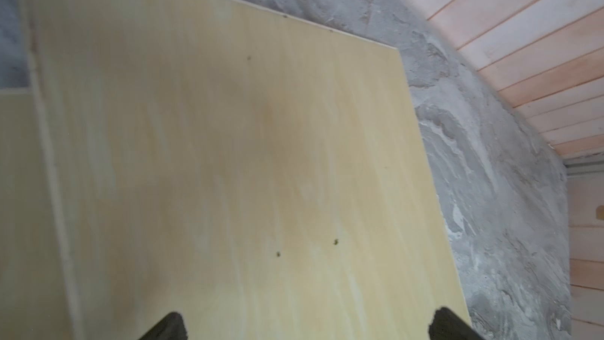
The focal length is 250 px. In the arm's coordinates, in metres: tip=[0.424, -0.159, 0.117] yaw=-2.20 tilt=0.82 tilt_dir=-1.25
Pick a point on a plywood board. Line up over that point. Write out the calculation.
Plywood board: pixel (249, 210)
Where the gripper would land: (258, 289)
Offset right in the image ≈ -0.006 m
Offset up in the image ≈ 0.040 m
Image right, in the arm's axes = (cos(yaw), sin(yaw)) = (cos(-2.20), sin(-2.20)) = (-0.589, -0.808)
Image up, in the arm's axes = (-sin(yaw), cos(yaw)) = (0.808, -0.589)
Move = offset right × image right + offset up × image up = -0.006 × (-0.589, -0.808) + 0.040 × (0.808, -0.589) = (0.036, -0.019) m
Target = tip + move = (0.424, -0.159) + (0.036, -0.019) = (0.460, -0.178) m
Length of the move = √(0.036² + (-0.019)²) = 0.041 m
Lined up before the move (within 0.02 m)? 0.041 ≥ 0.02, so no
